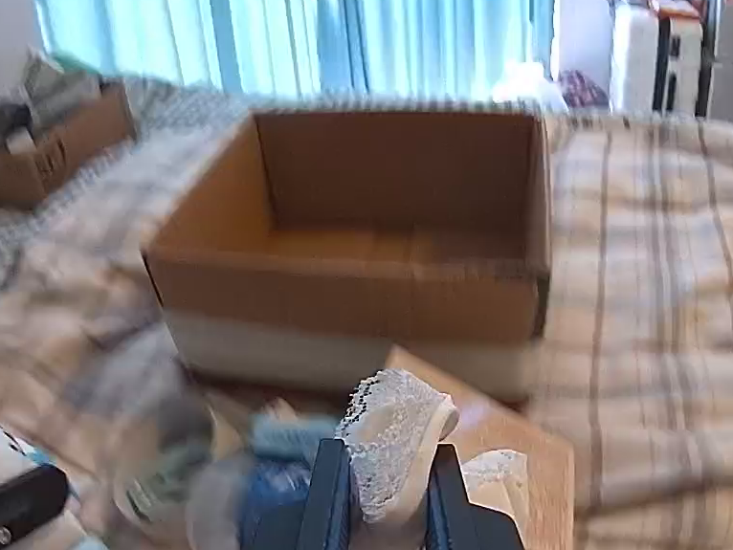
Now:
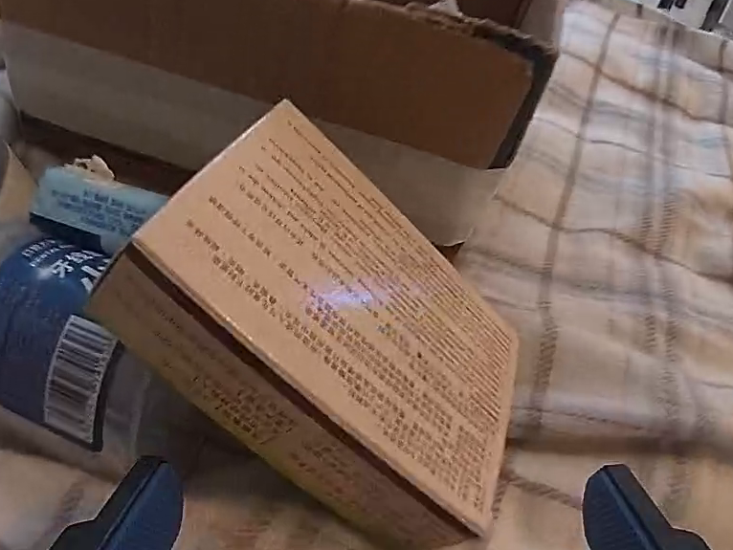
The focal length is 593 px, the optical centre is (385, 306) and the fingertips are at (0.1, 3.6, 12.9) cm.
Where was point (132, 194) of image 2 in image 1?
[316, 424]
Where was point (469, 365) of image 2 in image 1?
[542, 477]
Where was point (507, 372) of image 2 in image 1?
[569, 474]
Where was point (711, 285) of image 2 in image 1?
[719, 356]
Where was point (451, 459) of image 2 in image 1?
[540, 535]
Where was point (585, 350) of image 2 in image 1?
[622, 443]
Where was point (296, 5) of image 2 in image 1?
[383, 286]
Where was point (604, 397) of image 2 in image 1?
[639, 471]
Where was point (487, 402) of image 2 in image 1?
[558, 496]
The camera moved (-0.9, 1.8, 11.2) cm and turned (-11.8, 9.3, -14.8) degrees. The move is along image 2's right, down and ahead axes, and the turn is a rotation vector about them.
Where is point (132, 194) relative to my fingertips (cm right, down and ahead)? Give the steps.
Match in image 1: (316, 424)
Lens distortion: too large to triangulate
Depth by eye ~ 16.1 cm
Right of the camera ~ -7.5 cm
Down from the camera ~ -3.3 cm
Offset = (right, down, depth) - fingertips = (-7.5, -3.3, 16.1) - (0.1, 3.6, 12.9) = (-7.6, -6.9, 3.2) cm
Would the fingertips close on that exact spot? no
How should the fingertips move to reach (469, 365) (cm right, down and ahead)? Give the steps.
Match in image 1: (542, 477)
Lens distortion: too large to triangulate
Depth by eye ~ 15.8 cm
Right of the camera = (x - centre x) * depth / focal length = (469 - 385) * 15.8 / 593 = 2.2 cm
Down from the camera = (y - centre y) * depth / focal length = (365 - 306) * 15.8 / 593 = 1.6 cm
Offset = (right, down, depth) - fingertips = (2.2, 1.6, 15.8) - (0.1, 3.6, 12.9) = (2.1, -2.0, 2.9) cm
Would the fingertips close on that exact spot? no
